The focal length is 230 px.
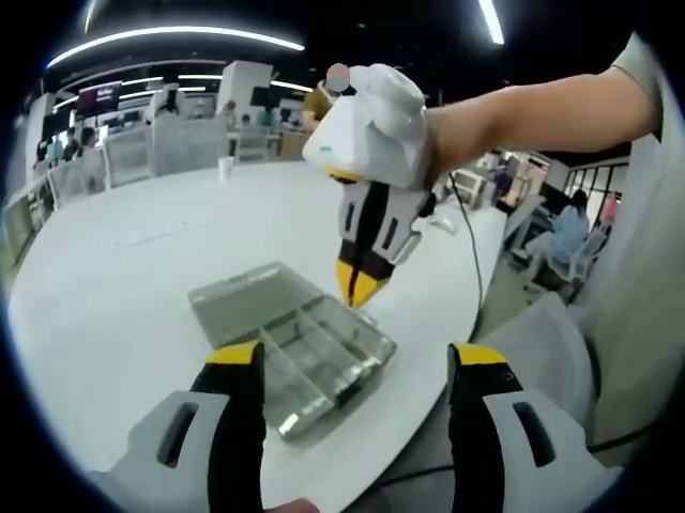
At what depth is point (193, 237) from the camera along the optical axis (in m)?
0.406

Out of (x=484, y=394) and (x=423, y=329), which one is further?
(x=423, y=329)

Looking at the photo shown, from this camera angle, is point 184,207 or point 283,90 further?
point 283,90

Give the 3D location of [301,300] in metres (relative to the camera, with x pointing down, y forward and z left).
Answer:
(0.070, 0.301, 0.070)

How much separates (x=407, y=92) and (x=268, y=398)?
0.926 feet

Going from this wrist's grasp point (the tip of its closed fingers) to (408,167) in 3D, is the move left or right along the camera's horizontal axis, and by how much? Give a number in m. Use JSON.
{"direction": "right", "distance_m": 0.037}

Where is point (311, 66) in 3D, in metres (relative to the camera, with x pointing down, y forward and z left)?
(-4.137, 3.846, 0.916)

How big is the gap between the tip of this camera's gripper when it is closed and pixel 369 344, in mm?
133

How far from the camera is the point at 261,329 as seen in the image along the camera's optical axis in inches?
8.54

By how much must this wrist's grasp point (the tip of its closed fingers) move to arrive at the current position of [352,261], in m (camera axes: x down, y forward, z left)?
(-0.040, 0.083, -0.003)

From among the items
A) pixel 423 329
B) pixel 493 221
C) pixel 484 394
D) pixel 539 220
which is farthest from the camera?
pixel 539 220

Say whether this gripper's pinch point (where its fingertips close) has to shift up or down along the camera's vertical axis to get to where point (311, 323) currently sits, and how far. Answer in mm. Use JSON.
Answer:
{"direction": "down", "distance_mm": 31}

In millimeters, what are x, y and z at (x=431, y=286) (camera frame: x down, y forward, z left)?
(75, 436, -160)

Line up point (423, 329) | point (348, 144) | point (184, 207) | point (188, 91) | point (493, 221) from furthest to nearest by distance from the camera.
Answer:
point (188, 91) > point (493, 221) > point (184, 207) > point (423, 329) > point (348, 144)

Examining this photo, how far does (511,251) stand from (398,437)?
319.2 centimetres

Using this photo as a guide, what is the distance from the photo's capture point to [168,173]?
82.9cm

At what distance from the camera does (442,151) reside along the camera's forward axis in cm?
15.7

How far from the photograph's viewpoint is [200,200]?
1.888 feet

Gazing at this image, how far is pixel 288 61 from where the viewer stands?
3631 mm

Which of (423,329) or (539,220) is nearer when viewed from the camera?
(423,329)

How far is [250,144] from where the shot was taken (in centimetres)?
233.3

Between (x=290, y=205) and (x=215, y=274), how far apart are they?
363 millimetres

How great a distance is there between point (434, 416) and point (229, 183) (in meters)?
0.906

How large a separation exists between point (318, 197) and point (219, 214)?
343 mm

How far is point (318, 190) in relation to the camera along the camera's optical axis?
822 millimetres

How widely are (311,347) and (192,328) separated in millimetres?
167

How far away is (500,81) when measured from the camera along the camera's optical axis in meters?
2.782
